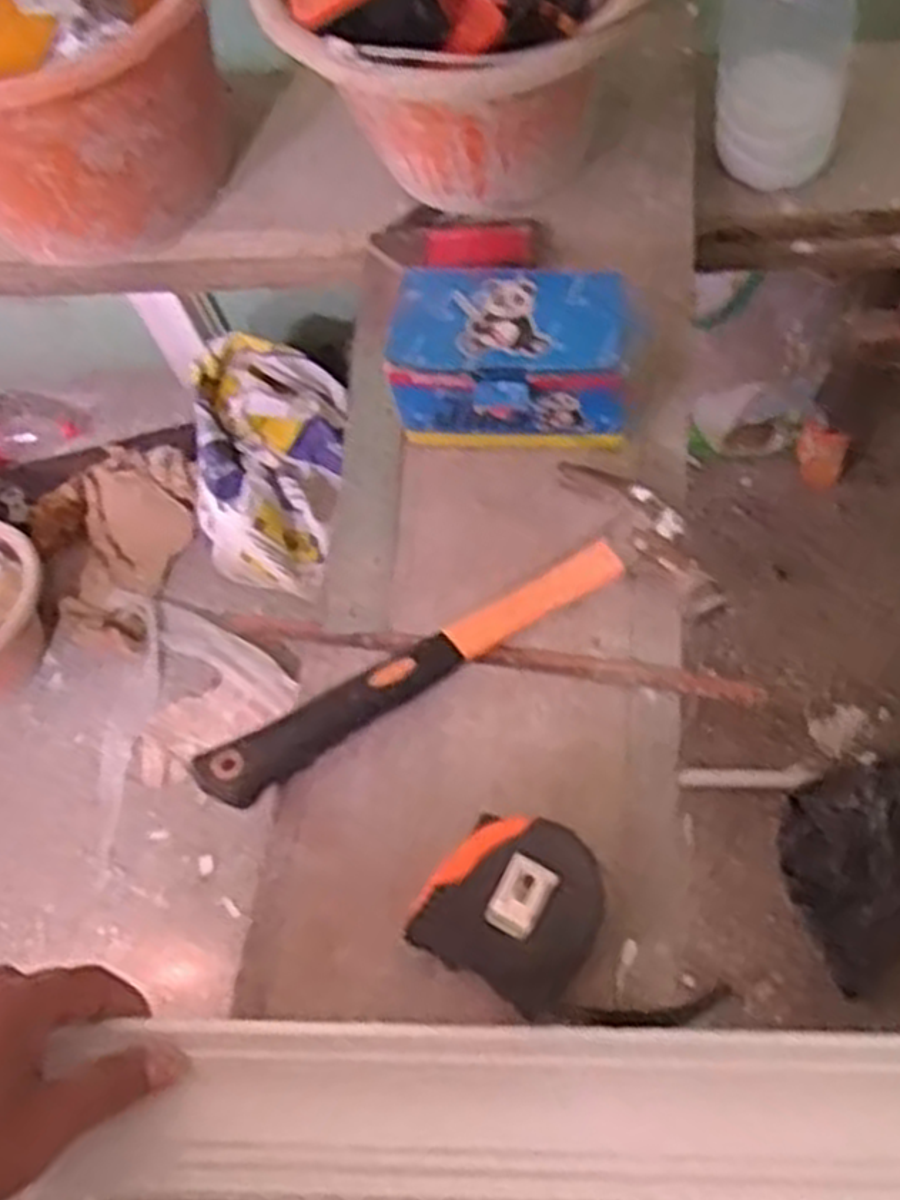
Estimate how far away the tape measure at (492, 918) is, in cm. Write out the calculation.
Edges: (560, 824), (466, 973)
Real size ≈ 8.4 cm
Size in the image = √((560 − 466)² + (973 − 824)²) = 176 px
Focal length ≈ 1130 px
Distance = focal length × real size / size in the image = 1130 × 8.4 / 176 = 53.9 cm
